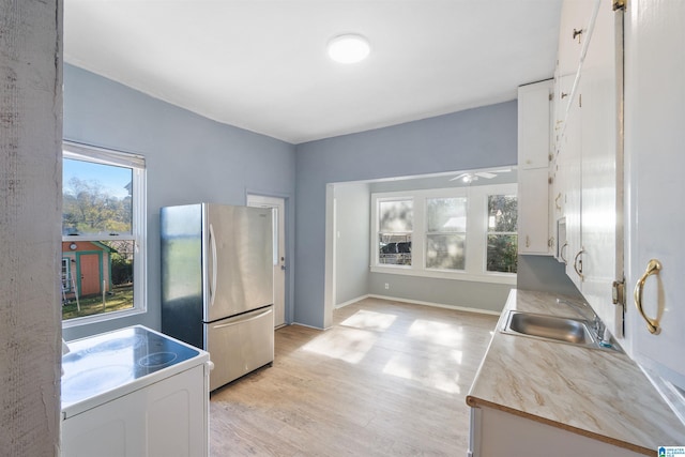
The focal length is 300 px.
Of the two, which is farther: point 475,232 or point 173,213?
point 475,232

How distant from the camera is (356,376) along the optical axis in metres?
2.94

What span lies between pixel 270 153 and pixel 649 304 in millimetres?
3960

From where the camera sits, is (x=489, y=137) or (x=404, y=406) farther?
(x=489, y=137)

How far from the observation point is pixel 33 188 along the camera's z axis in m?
0.44

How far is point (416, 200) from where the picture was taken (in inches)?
231

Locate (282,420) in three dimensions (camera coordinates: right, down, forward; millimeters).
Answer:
(-456, 1446, 2275)

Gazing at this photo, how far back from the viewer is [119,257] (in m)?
2.62

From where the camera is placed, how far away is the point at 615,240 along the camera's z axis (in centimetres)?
71

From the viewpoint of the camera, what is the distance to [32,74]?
17.0 inches

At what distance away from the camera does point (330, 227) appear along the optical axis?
427 cm

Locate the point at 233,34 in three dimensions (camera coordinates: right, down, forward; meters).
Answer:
(-0.71, -1.26, 1.96)

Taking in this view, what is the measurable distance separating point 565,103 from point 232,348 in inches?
118

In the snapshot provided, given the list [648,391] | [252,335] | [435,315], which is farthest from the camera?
[435,315]

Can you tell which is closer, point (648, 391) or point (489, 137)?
point (648, 391)

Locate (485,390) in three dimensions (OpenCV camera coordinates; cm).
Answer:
(55, 62, 115)

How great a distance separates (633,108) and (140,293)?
10.9ft

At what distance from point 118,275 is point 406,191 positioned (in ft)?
15.7

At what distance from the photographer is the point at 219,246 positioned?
8.55 ft

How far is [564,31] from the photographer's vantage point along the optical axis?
162cm

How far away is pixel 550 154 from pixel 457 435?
7.45 feet

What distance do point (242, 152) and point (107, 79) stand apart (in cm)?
143

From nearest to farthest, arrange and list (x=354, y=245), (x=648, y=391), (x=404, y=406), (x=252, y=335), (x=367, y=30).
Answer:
(x=648, y=391) < (x=367, y=30) < (x=404, y=406) < (x=252, y=335) < (x=354, y=245)
